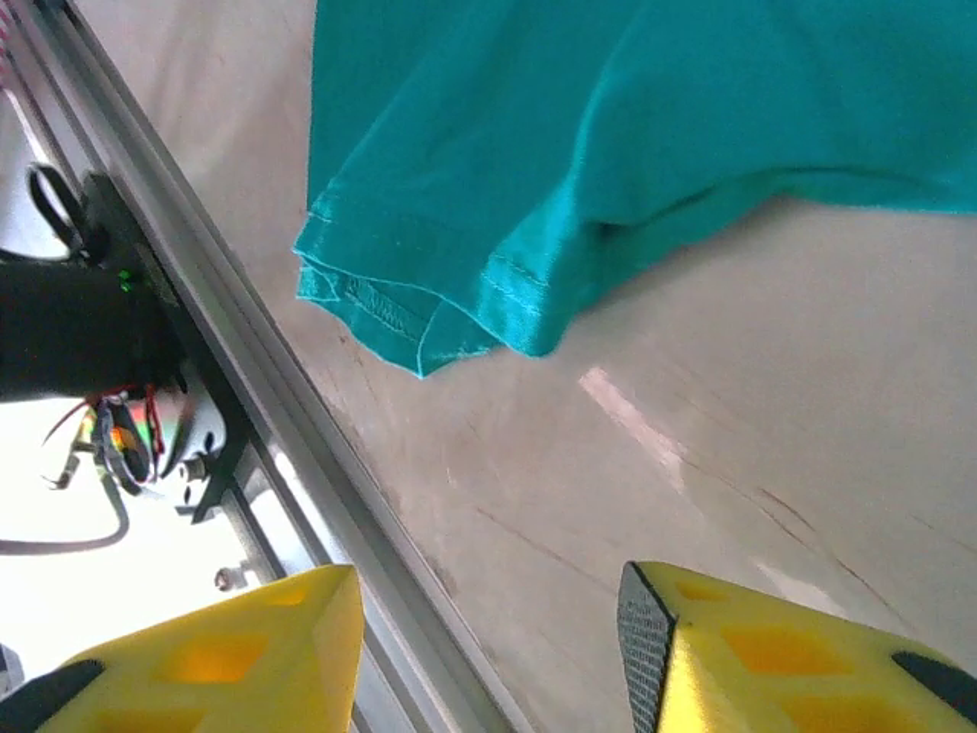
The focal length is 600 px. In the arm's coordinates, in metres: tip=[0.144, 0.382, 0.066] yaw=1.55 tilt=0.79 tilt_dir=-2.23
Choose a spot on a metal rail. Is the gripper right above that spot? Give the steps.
Metal rail: at (272, 374)
Going straight down, the gripper lands at: (640, 520)
Error right in the picture ≈ -0.154 m
Error up in the picture ≈ 0.031 m
Picture right, in the arm's axes = (cos(yaw), sin(yaw)) = (cos(1.55), sin(1.55)) = (0.021, 1.000)
Picture up, in the arm's axes = (-sin(yaw), cos(yaw)) = (-1.000, 0.021)
Move = error right · picture right + error up · picture up = -0.154 · (0.021, 1.000) + 0.031 · (-1.000, 0.021) = (-0.034, -0.153) m
New position = tip + move = (0.144, 0.382) + (-0.034, -0.153) = (0.110, 0.229) m
Length of the move = √((-0.034)² + (-0.153)²) = 0.157 m
Lined up (within 0.02 m)? 0.157 ≥ 0.02, so no
